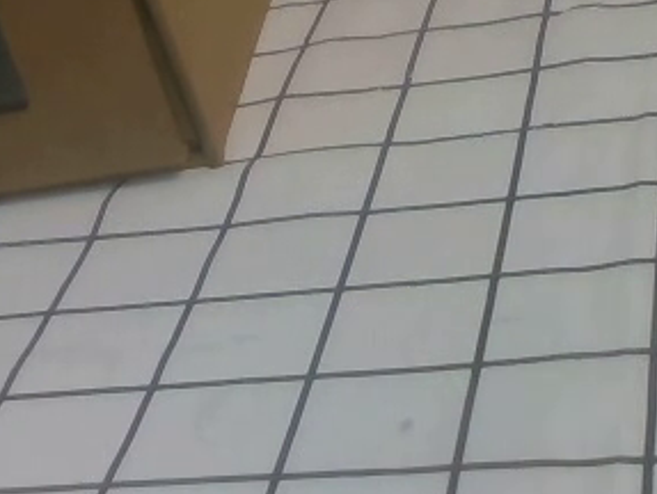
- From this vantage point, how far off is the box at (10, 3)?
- Close to 45.9 cm.
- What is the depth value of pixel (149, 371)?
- I'd say 40.3 cm.
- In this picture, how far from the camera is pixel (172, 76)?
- It's roughly 46.6 cm from the lens.
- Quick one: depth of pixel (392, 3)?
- I'd estimate 55.5 cm.
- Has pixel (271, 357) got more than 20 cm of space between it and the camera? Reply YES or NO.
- YES
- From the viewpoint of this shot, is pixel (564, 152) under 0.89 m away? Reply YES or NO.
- YES
